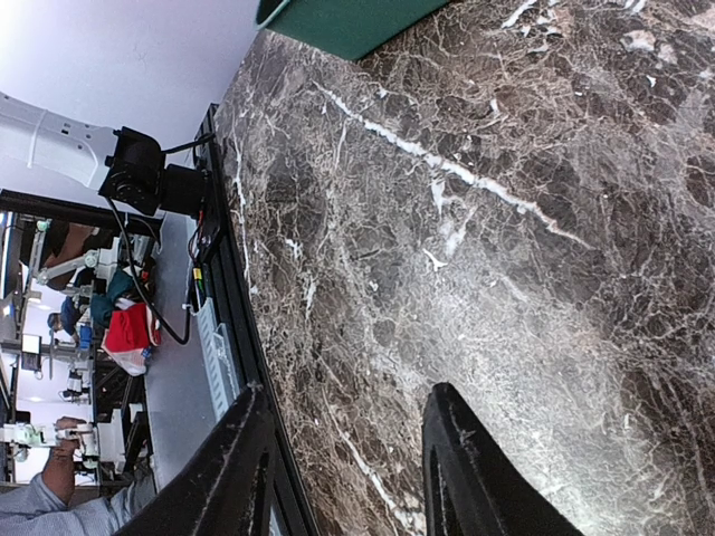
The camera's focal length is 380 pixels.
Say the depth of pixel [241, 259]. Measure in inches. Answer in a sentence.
From the lens, pixel [241, 259] is about 15.0 inches away.

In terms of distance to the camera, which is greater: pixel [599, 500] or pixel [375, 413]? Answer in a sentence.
Of pixel [599, 500] and pixel [375, 413], the more distant from the viewpoint is pixel [375, 413].

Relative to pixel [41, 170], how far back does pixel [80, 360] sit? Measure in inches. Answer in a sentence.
Pixel [80, 360] is farther from the camera than pixel [41, 170] by 89.8 inches.

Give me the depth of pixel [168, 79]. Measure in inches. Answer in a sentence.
The range from the camera to pixel [168, 79] is 21.1 inches.

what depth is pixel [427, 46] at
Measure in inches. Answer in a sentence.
Pixel [427, 46] appears at a camera distance of 8.5 inches.

